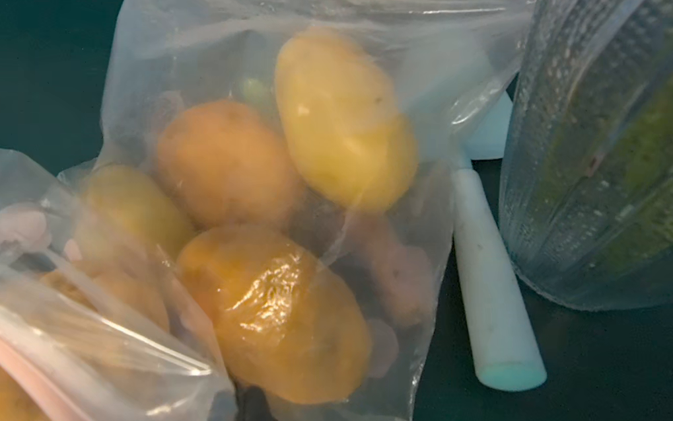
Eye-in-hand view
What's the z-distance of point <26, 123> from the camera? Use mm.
310 millimeters
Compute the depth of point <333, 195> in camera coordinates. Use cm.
21.2 centimeters
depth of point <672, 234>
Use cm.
16.6 centimeters
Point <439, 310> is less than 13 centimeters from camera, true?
Nope
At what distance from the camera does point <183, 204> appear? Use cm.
21.5 centimeters
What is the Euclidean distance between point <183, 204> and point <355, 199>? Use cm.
8.5 centimeters
